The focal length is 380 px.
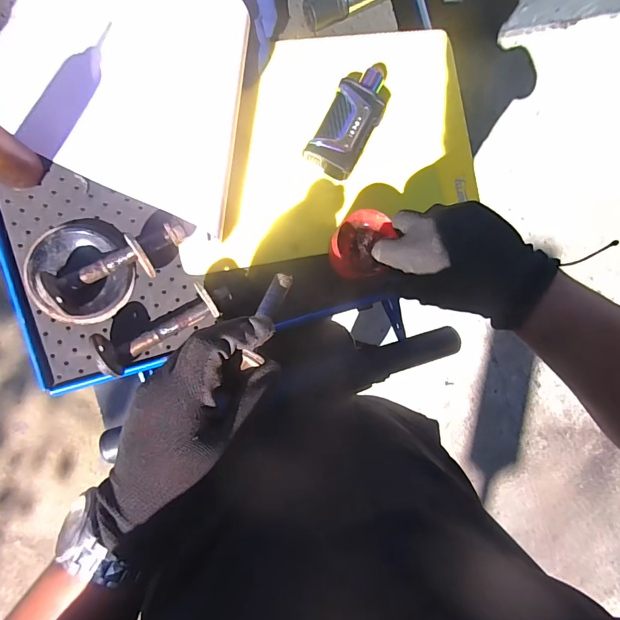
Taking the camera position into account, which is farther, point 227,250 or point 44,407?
point 44,407

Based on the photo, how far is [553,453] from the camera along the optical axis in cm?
139.2

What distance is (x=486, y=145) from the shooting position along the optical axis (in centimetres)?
150.9

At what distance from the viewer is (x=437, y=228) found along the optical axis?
32.1 cm

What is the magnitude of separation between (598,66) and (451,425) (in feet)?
5.204

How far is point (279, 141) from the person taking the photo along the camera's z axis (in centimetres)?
42.6

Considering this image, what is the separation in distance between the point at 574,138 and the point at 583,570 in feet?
5.531

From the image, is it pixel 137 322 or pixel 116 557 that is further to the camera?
pixel 137 322

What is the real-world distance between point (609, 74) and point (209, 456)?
2143 mm

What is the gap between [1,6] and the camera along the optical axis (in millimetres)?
409

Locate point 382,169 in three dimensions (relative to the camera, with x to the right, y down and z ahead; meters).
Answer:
(0.081, -0.156, 0.436)

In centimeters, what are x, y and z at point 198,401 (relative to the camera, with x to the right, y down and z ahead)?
(-6.5, 5.4, 22.2)

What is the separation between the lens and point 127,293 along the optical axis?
0.396 metres

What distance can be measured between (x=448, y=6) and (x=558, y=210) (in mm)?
815

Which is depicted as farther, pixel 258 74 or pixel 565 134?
pixel 565 134

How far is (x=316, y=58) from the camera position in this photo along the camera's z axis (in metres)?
0.441

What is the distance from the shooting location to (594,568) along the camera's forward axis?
4.546ft

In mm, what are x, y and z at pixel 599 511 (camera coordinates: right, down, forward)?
(1108, 775, 1399)

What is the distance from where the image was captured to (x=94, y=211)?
15.79 inches

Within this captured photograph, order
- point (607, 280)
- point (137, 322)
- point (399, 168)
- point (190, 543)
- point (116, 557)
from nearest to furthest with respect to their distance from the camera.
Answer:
point (116, 557) < point (190, 543) < point (137, 322) < point (399, 168) < point (607, 280)

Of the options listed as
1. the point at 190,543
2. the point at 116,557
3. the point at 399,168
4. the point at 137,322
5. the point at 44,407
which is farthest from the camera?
the point at 44,407

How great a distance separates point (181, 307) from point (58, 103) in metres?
0.240

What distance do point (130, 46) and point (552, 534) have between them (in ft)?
6.095
